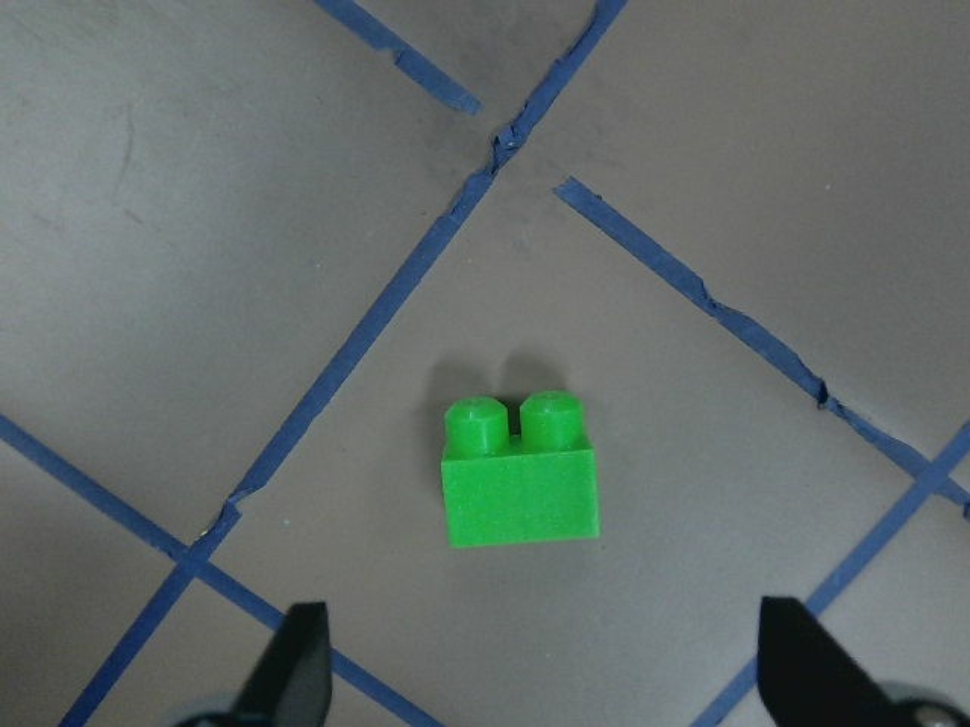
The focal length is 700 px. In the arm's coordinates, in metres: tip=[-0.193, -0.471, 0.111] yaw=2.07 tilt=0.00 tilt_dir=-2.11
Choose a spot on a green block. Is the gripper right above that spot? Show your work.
Green block: pixel (516, 474)
Where the gripper would land: (521, 490)
Gap right in the image ≈ -0.002 m
Gap up in the image ≈ 0.005 m
Image right, in the arm's axes = (cos(yaw), sin(yaw)) = (cos(2.07), sin(2.07)) = (-0.479, 0.878)
Image up, in the arm's axes = (-sin(yaw), cos(yaw)) = (-0.878, -0.479)
Move = gap right × image right + gap up × image up = -0.002 × (-0.479, 0.878) + 0.005 × (-0.878, -0.479) = (-0.003, -0.004) m
Target = tip + move = (-0.193, -0.471) + (-0.003, -0.004) = (-0.196, -0.475) m
Length of the move = √((-0.003)² + (-0.004)²) = 0.005 m
Lined up (within 0.02 m)? 0.005 < 0.02, so yes
